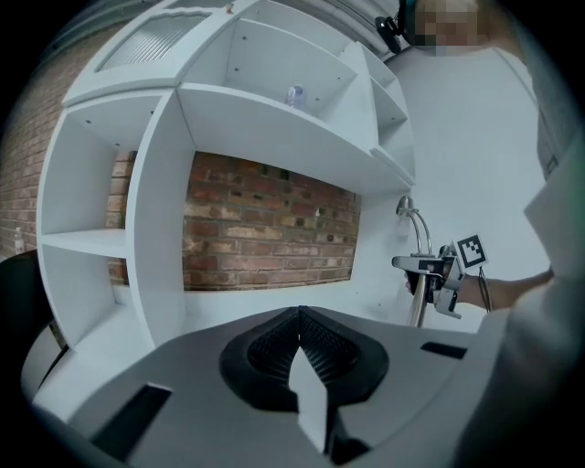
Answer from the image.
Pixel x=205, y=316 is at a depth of 35 centimeters.
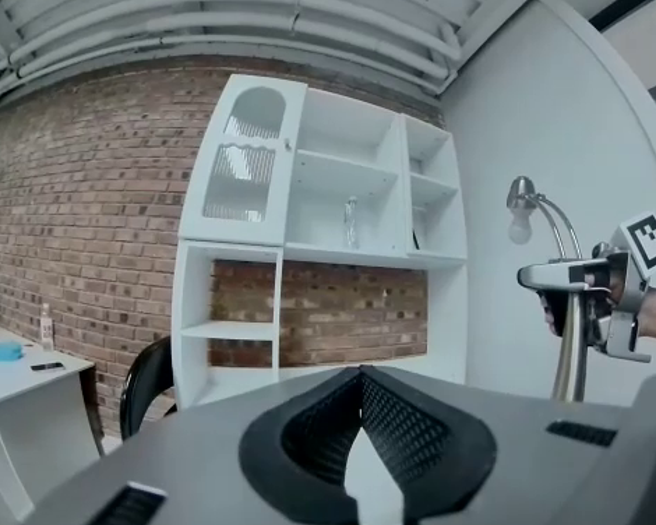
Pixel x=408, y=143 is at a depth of 91 centimeters.
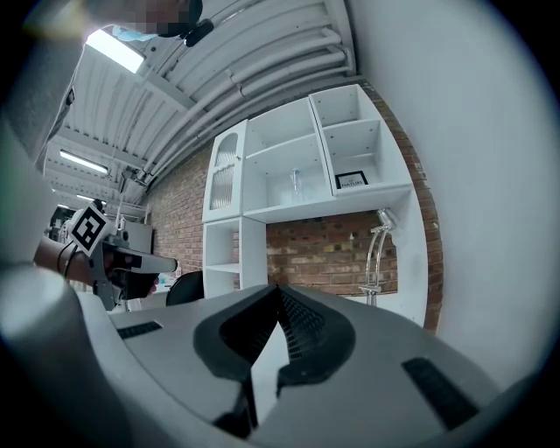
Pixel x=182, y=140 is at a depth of 137 centimeters.
